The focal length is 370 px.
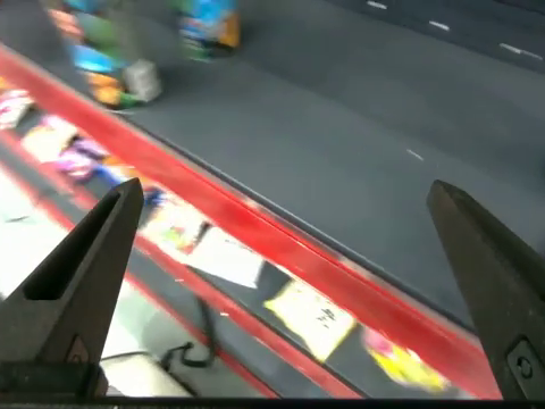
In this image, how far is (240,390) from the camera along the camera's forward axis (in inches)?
41.10

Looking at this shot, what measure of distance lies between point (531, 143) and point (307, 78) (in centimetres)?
21.7

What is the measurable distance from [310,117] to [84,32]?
204 mm

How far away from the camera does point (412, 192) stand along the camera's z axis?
0.310 metres

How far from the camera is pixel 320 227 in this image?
0.289 m

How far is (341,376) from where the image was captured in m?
0.615

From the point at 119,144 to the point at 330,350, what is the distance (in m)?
0.471

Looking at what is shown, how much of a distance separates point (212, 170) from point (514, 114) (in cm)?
29.4

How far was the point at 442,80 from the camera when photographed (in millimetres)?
395

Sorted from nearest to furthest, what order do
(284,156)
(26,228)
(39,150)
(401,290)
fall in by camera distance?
1. (401,290)
2. (284,156)
3. (39,150)
4. (26,228)

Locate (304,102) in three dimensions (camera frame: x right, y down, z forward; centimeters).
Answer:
(3.1, -10.1, 37.1)

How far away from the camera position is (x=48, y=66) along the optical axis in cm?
40.9

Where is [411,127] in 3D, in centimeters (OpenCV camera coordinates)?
(12.9, -7.1, 35.3)

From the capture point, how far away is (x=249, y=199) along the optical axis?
30.6 centimetres

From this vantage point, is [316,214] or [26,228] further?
[26,228]

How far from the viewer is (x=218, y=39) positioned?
1.257 feet

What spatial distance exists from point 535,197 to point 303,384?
2.697 feet

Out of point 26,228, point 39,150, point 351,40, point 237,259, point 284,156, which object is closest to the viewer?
point 284,156

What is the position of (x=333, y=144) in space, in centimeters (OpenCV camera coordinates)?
(5.4, -5.4, 33.9)

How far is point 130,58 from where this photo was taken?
0.324m

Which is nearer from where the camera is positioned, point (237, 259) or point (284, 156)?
point (284, 156)

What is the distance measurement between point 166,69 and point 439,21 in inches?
12.16

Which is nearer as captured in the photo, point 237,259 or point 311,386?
point 237,259
